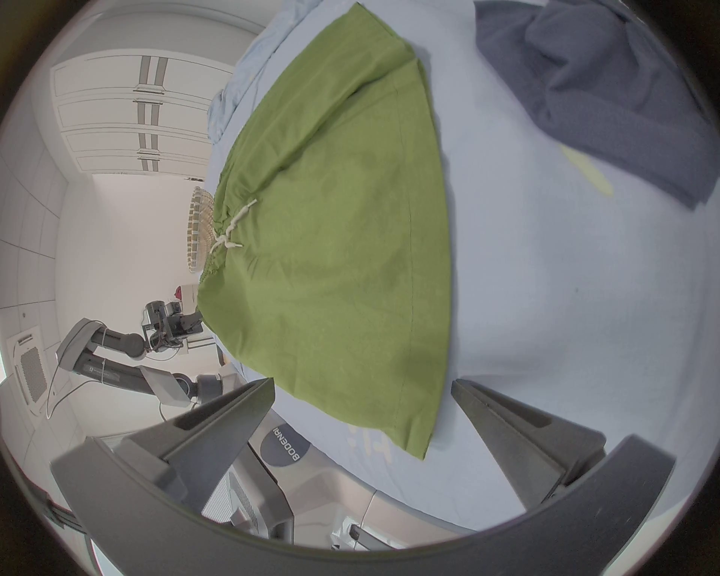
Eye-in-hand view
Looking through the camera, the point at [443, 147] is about 8.4cm away.
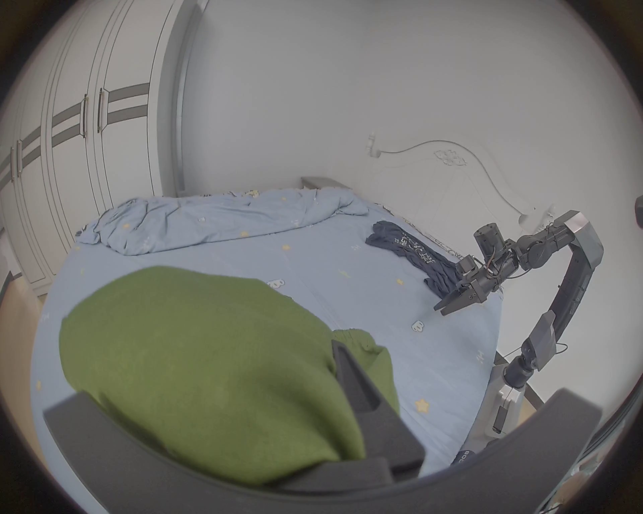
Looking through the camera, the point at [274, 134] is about 131.6cm away.
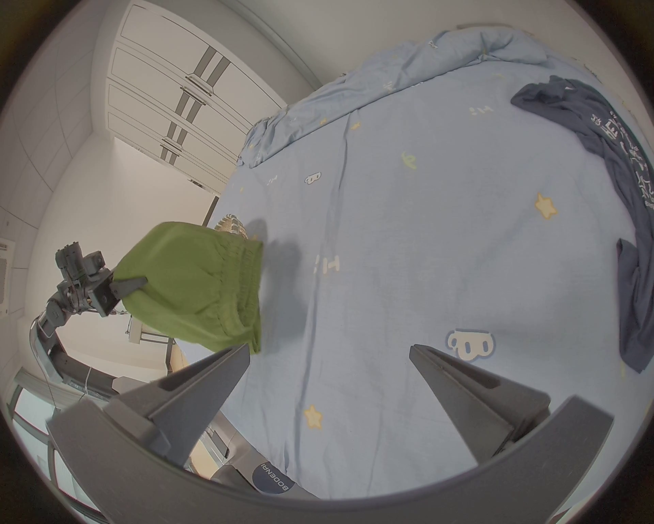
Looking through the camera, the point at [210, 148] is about 126.9cm away.
